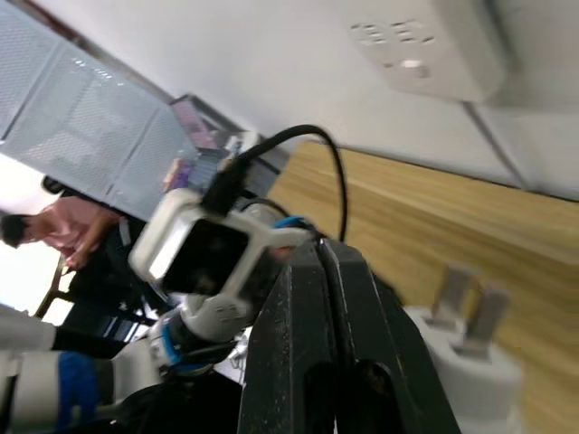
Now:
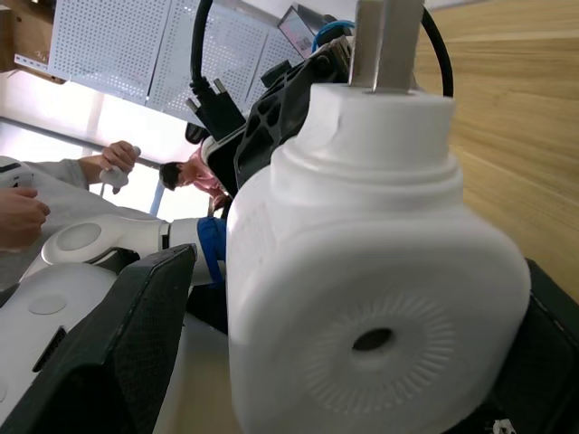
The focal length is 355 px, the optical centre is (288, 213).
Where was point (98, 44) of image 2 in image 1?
out of view
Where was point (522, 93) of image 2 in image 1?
[370, 236]
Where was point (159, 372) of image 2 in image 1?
on the gripper
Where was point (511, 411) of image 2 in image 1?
on the gripper
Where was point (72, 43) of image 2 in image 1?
out of view
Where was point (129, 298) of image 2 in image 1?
on the gripper
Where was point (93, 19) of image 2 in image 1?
out of view
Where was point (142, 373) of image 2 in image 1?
on the gripper
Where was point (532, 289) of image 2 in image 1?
on the gripper
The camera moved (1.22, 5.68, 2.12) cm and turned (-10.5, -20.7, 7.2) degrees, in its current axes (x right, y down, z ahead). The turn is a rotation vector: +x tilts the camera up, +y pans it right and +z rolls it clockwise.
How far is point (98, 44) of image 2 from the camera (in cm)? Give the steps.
Same point in image 1: out of view, so can't triangulate
Estimated depth ≈ 120.6 cm
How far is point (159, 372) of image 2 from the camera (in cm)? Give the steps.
Same point in image 1: it moves with the camera, so can't triangulate
Estimated depth ≈ 7.3 cm
